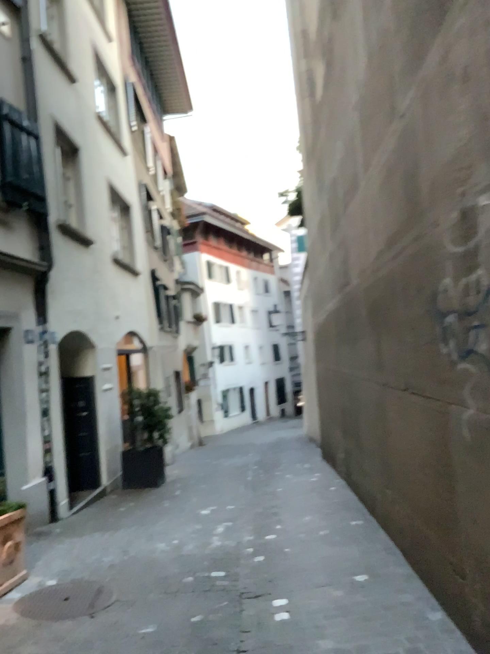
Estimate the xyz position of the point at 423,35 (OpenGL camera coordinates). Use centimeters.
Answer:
(90, 141, -273)

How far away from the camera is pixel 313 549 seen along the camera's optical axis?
176 inches

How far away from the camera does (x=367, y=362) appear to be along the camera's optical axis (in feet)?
16.2

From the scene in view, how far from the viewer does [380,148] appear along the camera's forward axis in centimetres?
392

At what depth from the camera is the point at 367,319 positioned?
480 centimetres

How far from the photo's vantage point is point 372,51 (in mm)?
3947

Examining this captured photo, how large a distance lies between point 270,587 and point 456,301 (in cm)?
242

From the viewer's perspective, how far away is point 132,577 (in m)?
4.19

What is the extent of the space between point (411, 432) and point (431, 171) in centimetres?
169

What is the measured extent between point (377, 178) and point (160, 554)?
3.56 metres

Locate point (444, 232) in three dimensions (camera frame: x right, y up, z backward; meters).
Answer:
(0.94, 0.41, -2.58)

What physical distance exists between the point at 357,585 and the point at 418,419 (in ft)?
4.01

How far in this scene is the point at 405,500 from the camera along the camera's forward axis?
3.81 meters

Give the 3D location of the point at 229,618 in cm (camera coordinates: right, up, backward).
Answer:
(-9, -180, -331)

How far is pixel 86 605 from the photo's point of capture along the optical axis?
3688 mm

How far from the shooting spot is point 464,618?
2.72 meters
